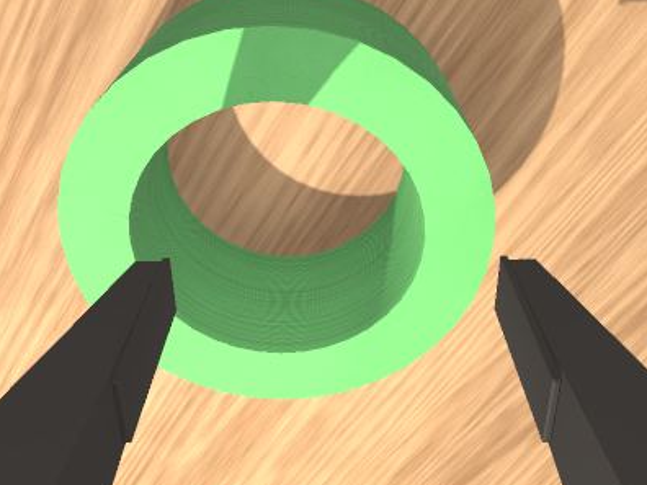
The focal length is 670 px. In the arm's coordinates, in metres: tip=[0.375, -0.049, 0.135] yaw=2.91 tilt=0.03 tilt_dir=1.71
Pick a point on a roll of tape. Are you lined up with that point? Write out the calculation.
Roll of tape: pixel (263, 298)
Where the gripper would land: (330, 135)
Error right in the picture ~ -0.021 m
Error up in the picture ~ -0.045 m
Picture right, in the arm's axes = (cos(yaw), sin(yaw)) = (cos(2.91), sin(2.91)) = (-0.973, 0.230)
Picture up, in the arm's axes = (-sin(yaw), cos(yaw)) = (-0.230, -0.973)
Move = error right * picture right + error up * picture up = -0.021 * (-0.973, 0.230) + (-0.045) * (-0.230, -0.973) = (0.031, 0.039) m
New position = tip + move = (0.375, -0.049) + (0.031, 0.039) = (0.406, -0.010) m
Distance to move = sqrt(0.031**2 + 0.039**2) = 0.050 m
Lined up (within 0.02 m)? 0.050 >= 0.02, so no
